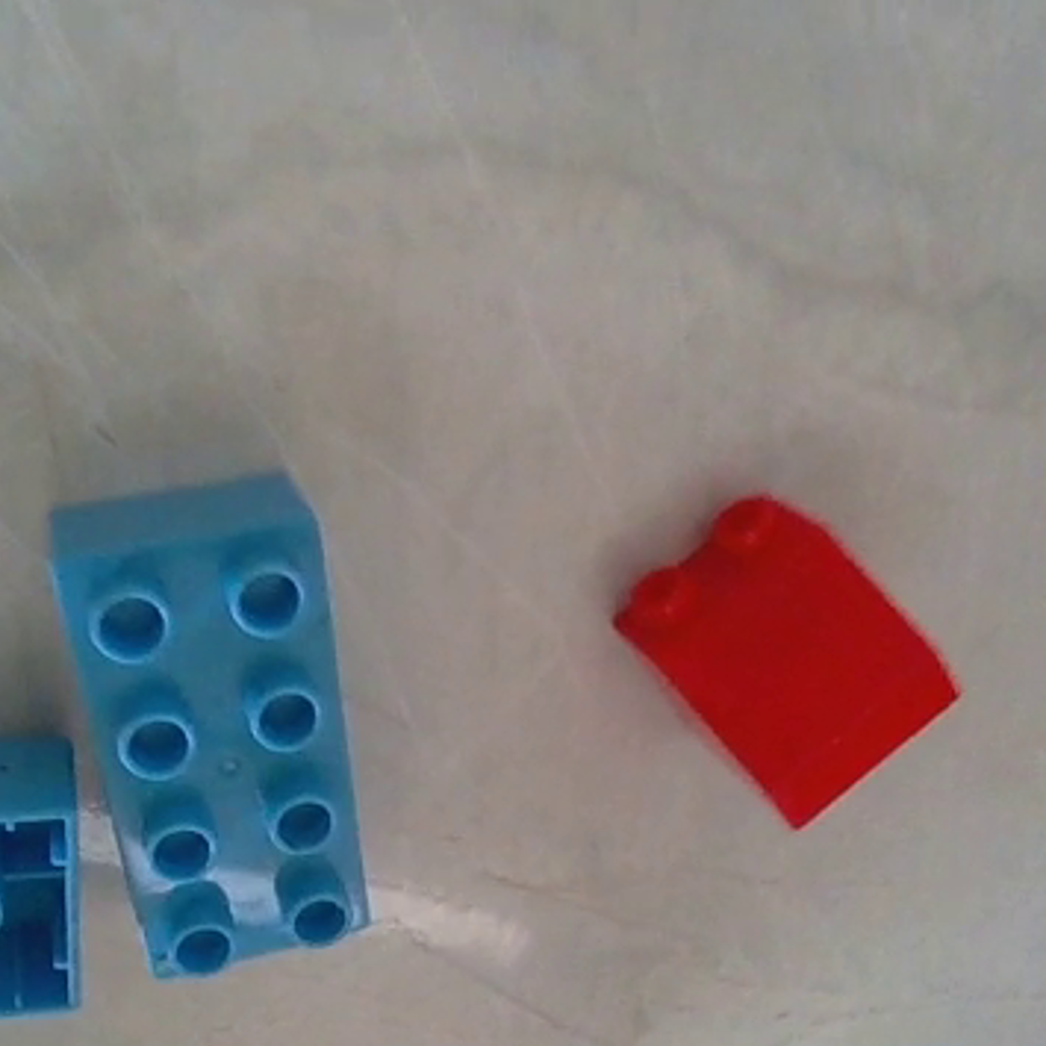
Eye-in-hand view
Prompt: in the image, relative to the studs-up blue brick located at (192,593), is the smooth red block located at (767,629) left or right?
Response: right

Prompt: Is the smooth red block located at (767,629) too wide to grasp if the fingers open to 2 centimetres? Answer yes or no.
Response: yes

